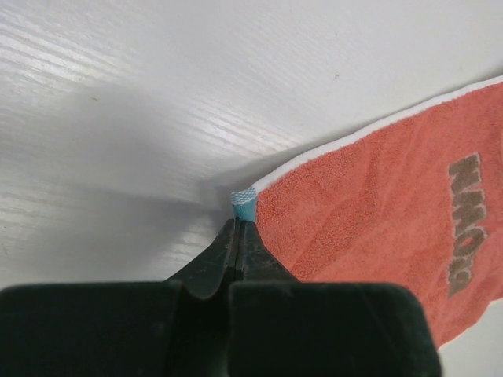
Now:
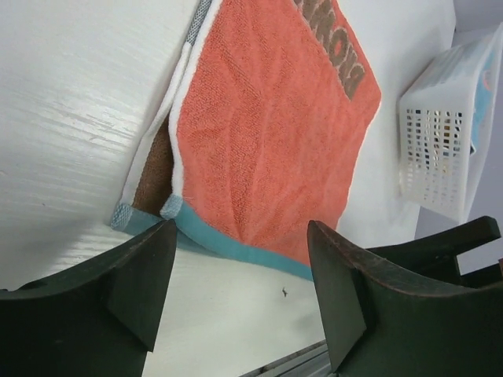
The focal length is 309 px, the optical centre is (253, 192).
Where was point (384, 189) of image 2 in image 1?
out of view
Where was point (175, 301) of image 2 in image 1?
out of view
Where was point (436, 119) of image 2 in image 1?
out of view
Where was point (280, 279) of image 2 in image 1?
out of view
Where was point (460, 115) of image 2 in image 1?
out of view
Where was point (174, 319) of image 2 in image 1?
out of view
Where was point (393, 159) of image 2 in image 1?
out of view
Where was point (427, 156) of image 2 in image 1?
out of view
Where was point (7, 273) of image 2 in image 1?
out of view
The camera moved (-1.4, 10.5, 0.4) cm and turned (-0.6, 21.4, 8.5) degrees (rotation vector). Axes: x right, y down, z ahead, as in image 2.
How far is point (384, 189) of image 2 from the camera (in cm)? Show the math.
Match in image 1: out of view, so can't triangulate
Depth by eye ~ 49.3 cm
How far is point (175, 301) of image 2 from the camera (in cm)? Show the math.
Match in image 1: out of view, so can't triangulate
Depth by eye ~ 19.8 cm
